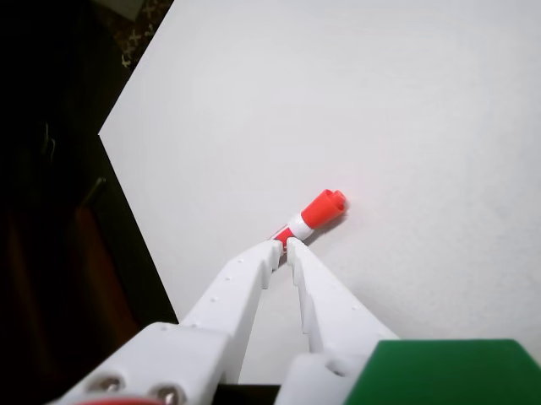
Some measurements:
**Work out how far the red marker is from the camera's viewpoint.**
7.6 in.

